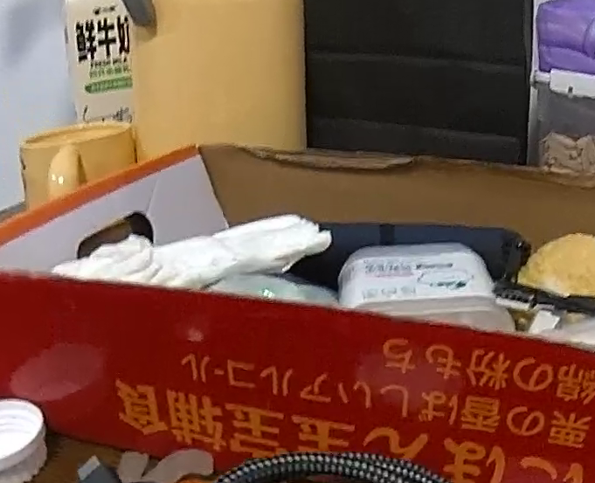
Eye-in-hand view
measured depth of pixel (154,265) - 0.24 metres
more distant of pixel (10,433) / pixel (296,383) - Pixel (10,433)
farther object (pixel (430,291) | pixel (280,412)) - Pixel (430,291)
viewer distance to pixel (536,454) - 0.17 metres
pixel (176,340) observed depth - 0.19 metres
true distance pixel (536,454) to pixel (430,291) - 0.08 metres
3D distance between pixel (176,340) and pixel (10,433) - 0.08 metres
